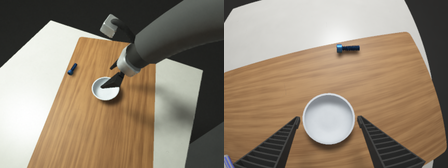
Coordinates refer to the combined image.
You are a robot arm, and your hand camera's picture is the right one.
Forward distance along the gripper's pointing direction, fingertips to the bowl (cm)? Tell me briefly.
Still 5.8 cm.
